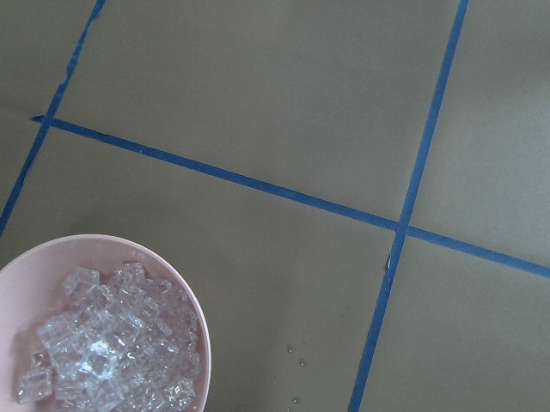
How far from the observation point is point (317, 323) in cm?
39.6

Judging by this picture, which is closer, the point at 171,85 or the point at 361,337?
the point at 361,337

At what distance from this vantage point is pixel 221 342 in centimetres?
39.5

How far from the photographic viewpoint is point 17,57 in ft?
1.497

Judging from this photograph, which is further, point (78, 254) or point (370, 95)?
point (370, 95)

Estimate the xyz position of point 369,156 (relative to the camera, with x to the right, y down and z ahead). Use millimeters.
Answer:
(99, -51, 424)

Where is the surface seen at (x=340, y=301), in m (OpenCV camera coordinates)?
(0.065, 0.097, 0.399)

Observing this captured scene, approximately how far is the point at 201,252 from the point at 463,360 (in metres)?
0.280

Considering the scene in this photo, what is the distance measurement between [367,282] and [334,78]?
22.4 cm

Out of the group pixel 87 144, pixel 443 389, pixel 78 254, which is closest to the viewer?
pixel 78 254

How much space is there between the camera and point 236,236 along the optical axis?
413 mm

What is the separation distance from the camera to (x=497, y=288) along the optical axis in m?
0.397

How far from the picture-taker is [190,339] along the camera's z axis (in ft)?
1.192

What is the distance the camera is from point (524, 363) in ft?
1.261

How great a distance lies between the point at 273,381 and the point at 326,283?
10.8 cm

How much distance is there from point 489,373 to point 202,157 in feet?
1.183

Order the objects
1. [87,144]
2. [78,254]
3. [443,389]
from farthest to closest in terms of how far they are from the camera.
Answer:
[87,144] > [443,389] > [78,254]

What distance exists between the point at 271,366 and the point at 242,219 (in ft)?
0.490

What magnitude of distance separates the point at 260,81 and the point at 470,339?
1.133 ft

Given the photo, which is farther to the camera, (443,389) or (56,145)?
(56,145)

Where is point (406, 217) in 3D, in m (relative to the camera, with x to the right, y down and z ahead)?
(0.135, 0.013, 0.412)

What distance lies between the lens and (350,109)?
43.4cm

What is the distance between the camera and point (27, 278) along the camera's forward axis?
1.113 feet
